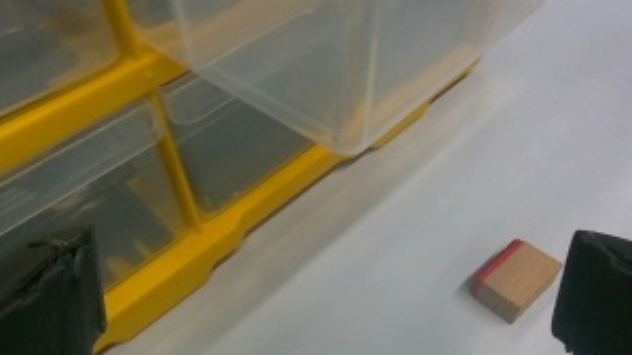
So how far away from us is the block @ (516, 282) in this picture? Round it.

The camera is 21cm from the block @ (516, 282).

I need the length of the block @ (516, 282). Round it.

4cm end to end.

